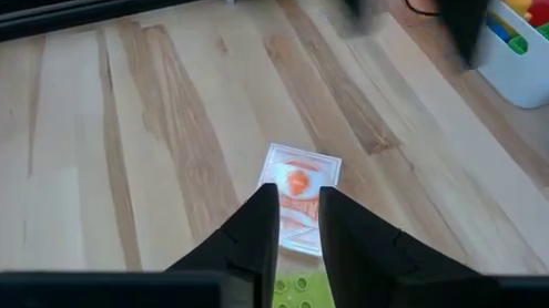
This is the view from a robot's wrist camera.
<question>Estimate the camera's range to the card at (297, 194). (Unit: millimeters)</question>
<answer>306</answer>
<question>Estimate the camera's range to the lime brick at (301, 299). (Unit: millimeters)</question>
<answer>263</answer>
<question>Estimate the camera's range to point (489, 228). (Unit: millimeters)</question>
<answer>315</answer>
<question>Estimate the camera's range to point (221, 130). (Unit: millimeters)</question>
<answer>361</answer>
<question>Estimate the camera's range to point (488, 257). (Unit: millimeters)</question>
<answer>302</answer>
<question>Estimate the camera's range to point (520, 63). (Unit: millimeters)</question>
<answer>354</answer>
